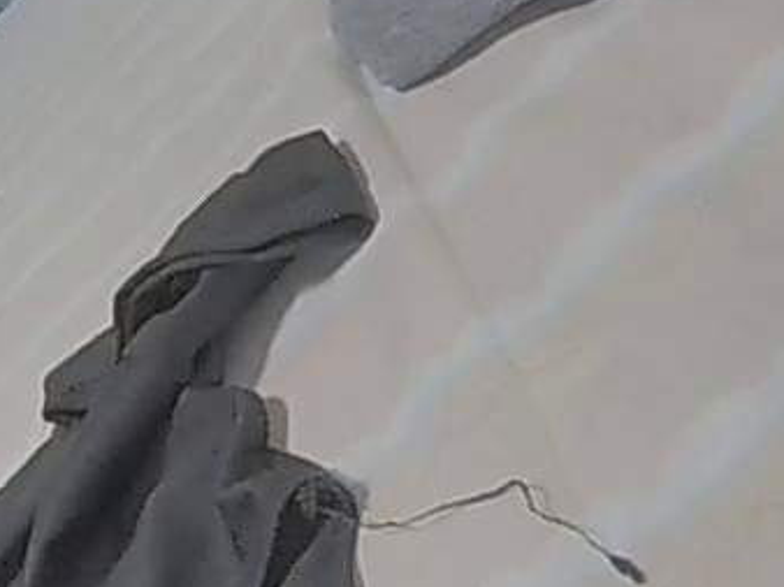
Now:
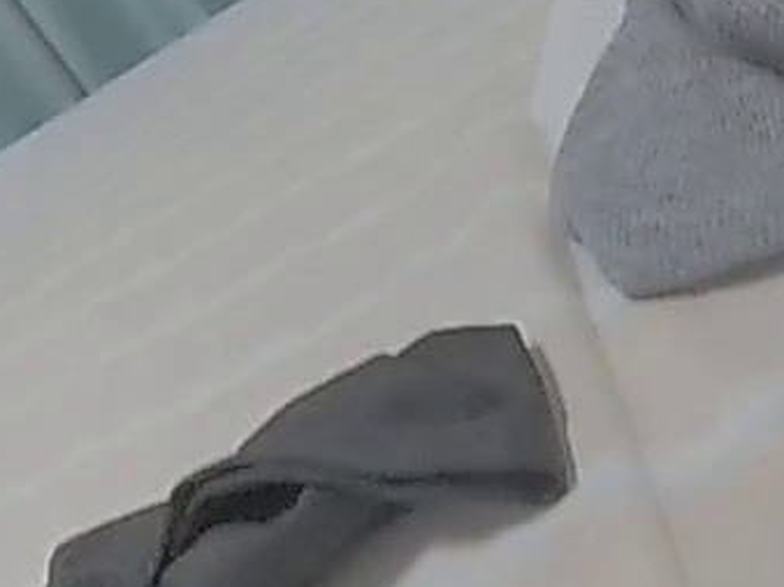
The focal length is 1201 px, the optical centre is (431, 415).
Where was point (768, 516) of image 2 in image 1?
[495, 196]
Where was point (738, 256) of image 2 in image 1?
[459, 39]
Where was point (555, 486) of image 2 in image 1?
[366, 222]
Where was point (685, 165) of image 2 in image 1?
out of view
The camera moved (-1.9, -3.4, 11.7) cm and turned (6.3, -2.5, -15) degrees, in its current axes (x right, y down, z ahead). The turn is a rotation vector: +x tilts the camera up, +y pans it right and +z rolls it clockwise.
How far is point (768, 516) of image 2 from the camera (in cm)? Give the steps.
Match in image 1: (495, 196)
Lens distortion: too large to triangulate
Depth by eye: about 21.4 cm
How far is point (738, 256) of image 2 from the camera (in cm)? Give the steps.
Match in image 1: (459, 39)
Lens distortion: too large to triangulate
Depth by eye: about 26.9 cm
